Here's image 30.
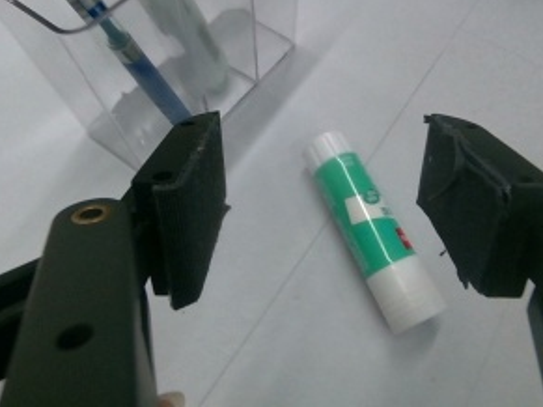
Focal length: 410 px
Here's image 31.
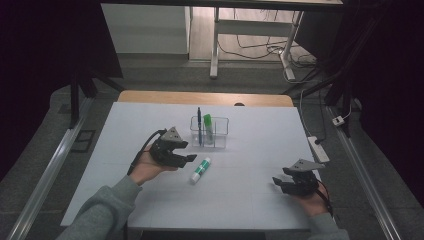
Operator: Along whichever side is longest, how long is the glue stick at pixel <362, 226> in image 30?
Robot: 9.4 centimetres.
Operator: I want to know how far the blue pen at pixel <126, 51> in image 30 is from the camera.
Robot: 14.1 centimetres.
